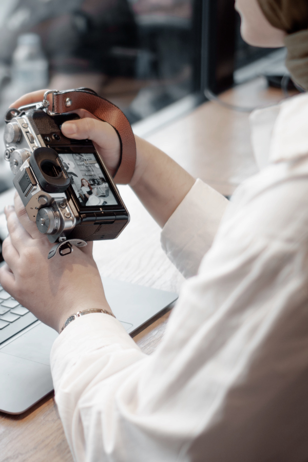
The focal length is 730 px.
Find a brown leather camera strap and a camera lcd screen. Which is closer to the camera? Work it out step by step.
Brown leather camera strap: pixel (105, 116), depth ≈ 65.8 cm
Camera lcd screen: pixel (88, 179), depth ≈ 59.6 cm
Comparison: 59.6 < 65.8
Closer to the camera: camera lcd screen
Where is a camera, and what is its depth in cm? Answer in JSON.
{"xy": [61, 179], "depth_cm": 56.6}
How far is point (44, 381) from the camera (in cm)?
56.0
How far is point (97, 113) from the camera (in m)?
0.656
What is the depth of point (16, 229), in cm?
60.5
